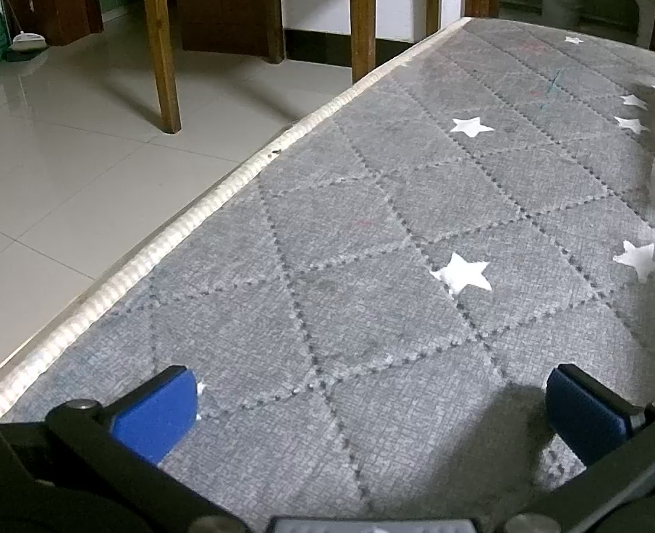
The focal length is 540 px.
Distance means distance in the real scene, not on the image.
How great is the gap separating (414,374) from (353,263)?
55 millimetres

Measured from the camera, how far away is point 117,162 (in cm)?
161.4

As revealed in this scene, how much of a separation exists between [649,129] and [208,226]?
0.257 metres

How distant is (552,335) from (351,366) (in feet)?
0.216

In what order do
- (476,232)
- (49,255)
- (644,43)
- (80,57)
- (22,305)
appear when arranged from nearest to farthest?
(476,232) → (22,305) → (49,255) → (644,43) → (80,57)

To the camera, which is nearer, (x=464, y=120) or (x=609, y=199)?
(x=609, y=199)

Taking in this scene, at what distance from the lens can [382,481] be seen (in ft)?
0.425

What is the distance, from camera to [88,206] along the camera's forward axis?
142.9 centimetres

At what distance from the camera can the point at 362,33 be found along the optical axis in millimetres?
1247

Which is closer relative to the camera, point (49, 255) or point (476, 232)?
point (476, 232)

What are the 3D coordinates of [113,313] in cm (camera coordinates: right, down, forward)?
(-7.7, 1.7, 18.2)

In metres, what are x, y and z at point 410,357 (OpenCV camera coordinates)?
(0.025, 0.028, 0.161)

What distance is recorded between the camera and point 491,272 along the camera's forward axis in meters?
0.188

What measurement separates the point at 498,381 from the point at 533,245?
69 millimetres

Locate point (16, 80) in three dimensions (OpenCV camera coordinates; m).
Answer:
(-1.710, -0.976, 2.436)

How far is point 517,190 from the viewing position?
0.746 feet

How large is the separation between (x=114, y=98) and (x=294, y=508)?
2.255 metres

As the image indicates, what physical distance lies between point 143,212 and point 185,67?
3.816ft

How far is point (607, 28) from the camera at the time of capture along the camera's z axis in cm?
254.8

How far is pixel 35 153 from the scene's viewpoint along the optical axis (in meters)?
1.727

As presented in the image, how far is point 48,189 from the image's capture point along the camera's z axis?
152.5cm

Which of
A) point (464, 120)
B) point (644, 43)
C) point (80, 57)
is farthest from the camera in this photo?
point (80, 57)

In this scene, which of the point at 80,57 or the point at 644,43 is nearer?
the point at 644,43
